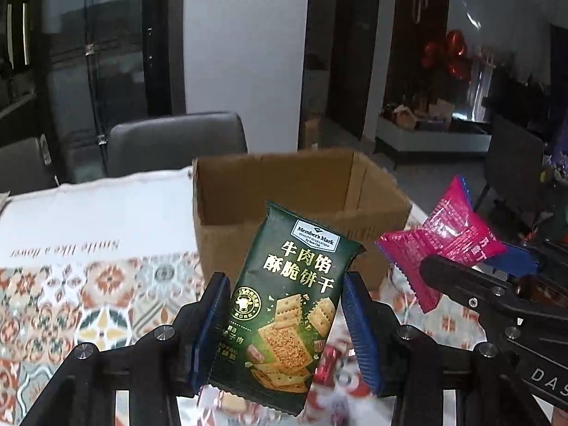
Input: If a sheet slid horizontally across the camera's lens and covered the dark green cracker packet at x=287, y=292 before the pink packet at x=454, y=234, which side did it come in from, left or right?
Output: left
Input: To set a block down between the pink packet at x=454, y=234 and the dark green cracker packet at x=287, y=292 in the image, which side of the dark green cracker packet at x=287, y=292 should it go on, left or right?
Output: right
